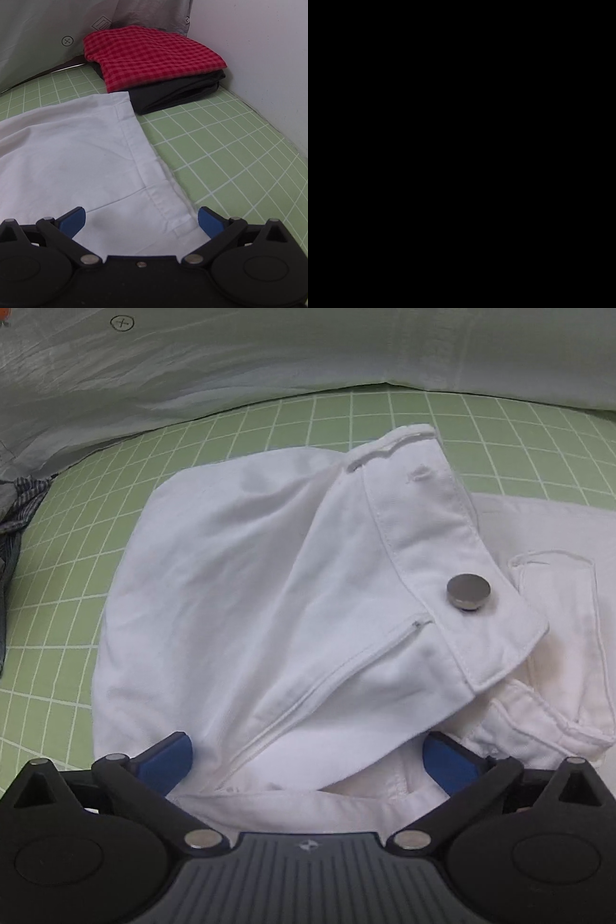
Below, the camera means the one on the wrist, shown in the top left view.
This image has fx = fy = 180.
Let me know the depth of the spot at (107,217). In cm, please. No need to be exact. Leave out the unit. 15
Distance of the spot at (54,201) from the lens? In cm, please. No need to be exact. Leave out the unit. 15
Could you estimate how far the spot at (42,94) is from the camera? In cm, please. No need to be exact. Leave out the unit. 31
How far apart are the spot at (54,201) and the spot at (237,184) in real space, point to point? In cm, please. No need to be exact. Leave out the unit. 21
How far is the spot at (146,51) from me, looking through this camera? In cm, please. No need to be exact. Leave out the unit. 32
